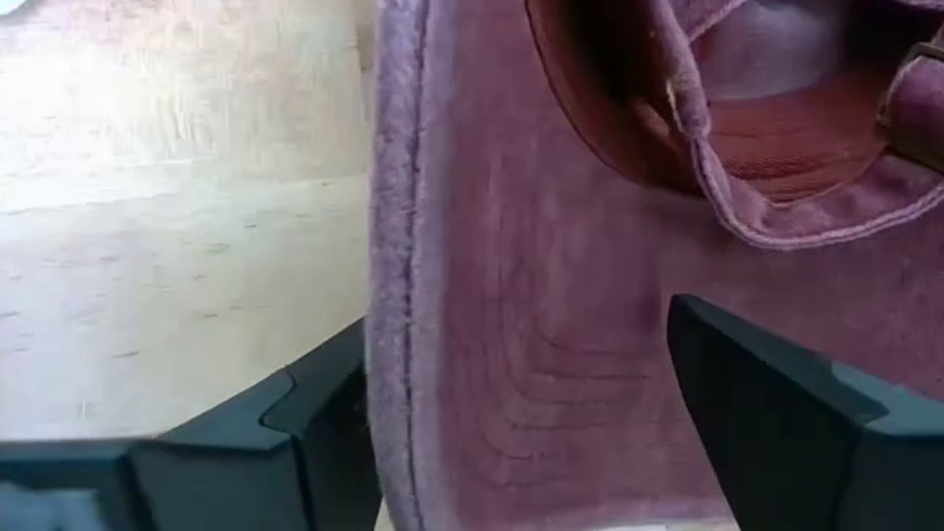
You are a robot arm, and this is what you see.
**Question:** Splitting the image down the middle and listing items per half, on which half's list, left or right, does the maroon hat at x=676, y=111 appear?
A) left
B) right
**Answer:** B

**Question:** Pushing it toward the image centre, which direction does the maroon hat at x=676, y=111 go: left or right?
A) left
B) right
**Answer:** A

